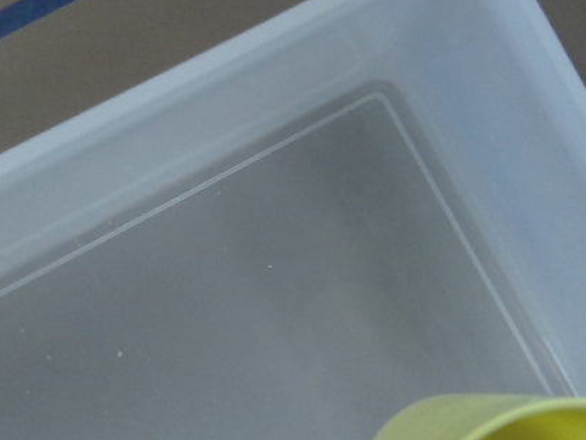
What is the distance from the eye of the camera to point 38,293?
0.243m

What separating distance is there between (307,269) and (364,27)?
0.322ft

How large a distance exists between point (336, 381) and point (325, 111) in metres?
0.102

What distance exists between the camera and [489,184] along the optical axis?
235 mm

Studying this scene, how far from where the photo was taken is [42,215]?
220mm

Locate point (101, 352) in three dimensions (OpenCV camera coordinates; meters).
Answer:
(-0.069, 0.048, 0.243)

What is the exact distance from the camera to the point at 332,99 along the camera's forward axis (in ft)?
0.821

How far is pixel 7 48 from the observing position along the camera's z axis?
0.806 feet

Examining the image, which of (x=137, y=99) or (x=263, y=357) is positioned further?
(x=263, y=357)

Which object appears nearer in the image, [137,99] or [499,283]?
[137,99]

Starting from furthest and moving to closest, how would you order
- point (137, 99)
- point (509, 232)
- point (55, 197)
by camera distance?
point (509, 232) → point (55, 197) → point (137, 99)

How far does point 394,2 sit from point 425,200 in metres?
0.098

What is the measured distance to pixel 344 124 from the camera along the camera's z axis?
251mm

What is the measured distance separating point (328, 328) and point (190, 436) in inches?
2.48

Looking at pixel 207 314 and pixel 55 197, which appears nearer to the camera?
pixel 55 197

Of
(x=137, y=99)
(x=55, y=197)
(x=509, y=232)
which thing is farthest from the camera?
(x=509, y=232)

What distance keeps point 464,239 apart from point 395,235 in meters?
0.027

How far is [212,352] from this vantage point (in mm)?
246

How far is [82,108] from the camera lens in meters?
0.247

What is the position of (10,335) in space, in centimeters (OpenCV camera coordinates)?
(-10.1, 4.1, 24.2)

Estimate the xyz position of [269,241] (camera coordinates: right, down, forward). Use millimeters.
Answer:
(-9, 8, 248)

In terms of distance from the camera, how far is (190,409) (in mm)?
245
